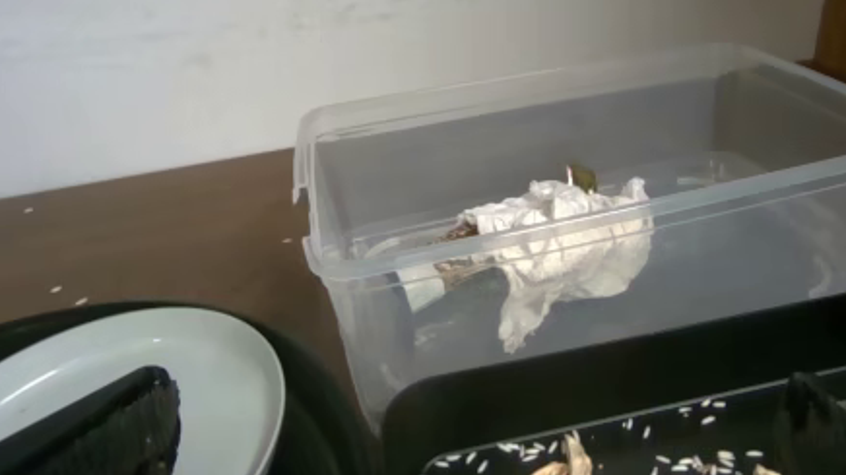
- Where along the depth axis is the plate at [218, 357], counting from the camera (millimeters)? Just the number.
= 350
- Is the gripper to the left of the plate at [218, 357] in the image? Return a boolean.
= false
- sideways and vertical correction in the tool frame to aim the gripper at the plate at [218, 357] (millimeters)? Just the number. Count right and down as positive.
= [-144, 168]
